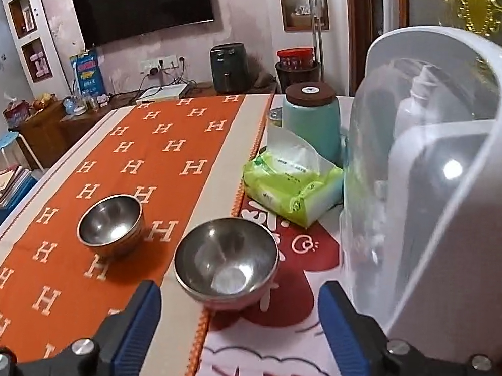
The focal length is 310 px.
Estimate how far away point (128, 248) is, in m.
0.432
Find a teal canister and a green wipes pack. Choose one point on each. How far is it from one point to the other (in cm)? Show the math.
Teal canister: at (312, 120), depth ≈ 48.0 cm
Green wipes pack: at (294, 181), depth ≈ 43.9 cm
Gap across the image ≈ 11.0 cm
Depth gap = 48.0 - 43.9 = 4.1 cm
Distance = √(gap across the image² + depth gap²) = √(11.0² + 4.1²) = 11.7 cm
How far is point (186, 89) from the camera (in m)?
2.018
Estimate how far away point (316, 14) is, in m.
1.547
